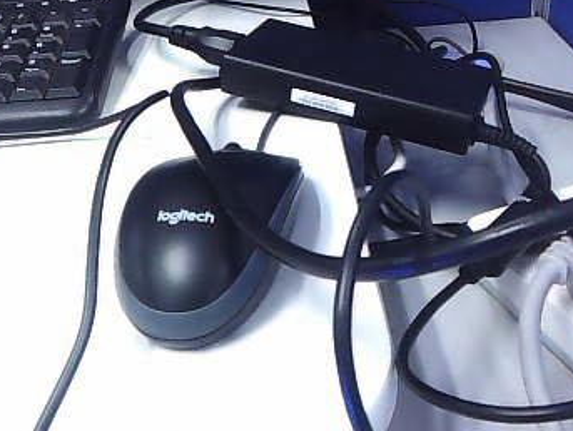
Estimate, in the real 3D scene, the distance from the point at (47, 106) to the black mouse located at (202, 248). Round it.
Estimated: 17 centimetres.
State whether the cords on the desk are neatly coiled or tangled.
Tangled
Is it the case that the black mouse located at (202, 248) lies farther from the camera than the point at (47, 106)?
no
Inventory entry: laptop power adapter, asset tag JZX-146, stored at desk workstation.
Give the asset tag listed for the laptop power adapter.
The asset tag listed is JZX-146.
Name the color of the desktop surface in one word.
White
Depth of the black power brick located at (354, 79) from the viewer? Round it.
Roughly 36 centimetres.
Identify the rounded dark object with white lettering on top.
It is a Logitech computer mouse.
